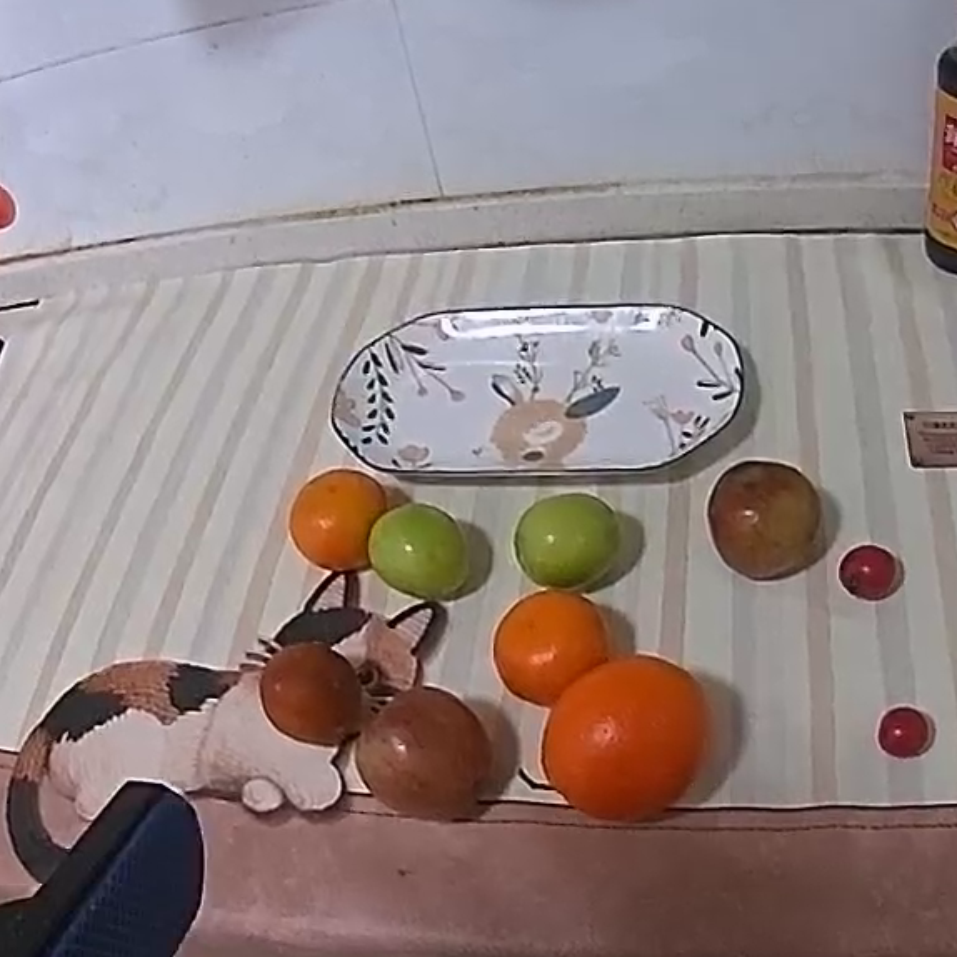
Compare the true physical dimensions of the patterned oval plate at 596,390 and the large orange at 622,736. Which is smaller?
The large orange.

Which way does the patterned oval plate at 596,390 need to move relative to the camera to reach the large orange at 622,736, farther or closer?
Closer.

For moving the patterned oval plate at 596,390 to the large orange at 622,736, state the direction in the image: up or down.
Down.

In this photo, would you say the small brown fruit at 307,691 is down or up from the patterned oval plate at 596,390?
Down.

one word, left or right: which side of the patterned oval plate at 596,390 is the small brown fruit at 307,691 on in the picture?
Left.

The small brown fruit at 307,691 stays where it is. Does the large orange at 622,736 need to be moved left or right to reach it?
Left.

